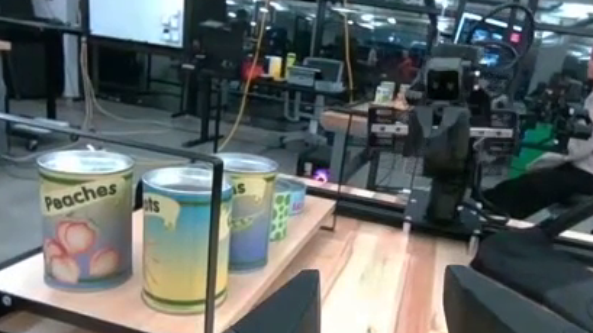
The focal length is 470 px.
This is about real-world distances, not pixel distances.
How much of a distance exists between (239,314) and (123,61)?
13.592ft

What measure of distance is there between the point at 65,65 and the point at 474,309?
436.0cm

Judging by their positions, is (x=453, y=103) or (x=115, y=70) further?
(x=115, y=70)

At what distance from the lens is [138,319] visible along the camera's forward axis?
350 millimetres

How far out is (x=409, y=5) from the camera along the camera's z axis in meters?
3.373

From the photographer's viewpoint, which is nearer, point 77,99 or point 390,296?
point 390,296

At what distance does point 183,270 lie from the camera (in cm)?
35.4

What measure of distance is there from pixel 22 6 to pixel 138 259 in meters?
3.596

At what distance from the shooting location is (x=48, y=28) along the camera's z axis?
3.389 metres

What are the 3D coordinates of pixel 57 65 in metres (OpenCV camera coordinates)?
(-1.805, -0.753, 3.800)

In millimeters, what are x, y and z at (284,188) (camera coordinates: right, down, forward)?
(-12, 26, 534)

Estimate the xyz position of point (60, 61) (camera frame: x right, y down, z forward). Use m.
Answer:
(-1.788, -0.789, 3.813)

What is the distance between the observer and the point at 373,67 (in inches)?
137.71

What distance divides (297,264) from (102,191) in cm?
27.6

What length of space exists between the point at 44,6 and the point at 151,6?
0.885 m

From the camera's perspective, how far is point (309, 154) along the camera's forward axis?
10.535 feet

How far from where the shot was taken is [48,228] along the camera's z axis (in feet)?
1.213

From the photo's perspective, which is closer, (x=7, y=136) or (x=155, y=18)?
(x=155, y=18)

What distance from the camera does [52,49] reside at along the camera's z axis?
3616 millimetres

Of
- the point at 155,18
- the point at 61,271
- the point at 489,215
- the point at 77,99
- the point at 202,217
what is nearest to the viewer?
the point at 202,217

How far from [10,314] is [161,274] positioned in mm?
162

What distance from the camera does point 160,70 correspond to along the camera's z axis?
413.6 cm

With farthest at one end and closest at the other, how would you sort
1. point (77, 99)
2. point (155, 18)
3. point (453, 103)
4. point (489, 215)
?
point (77, 99) > point (155, 18) > point (489, 215) > point (453, 103)
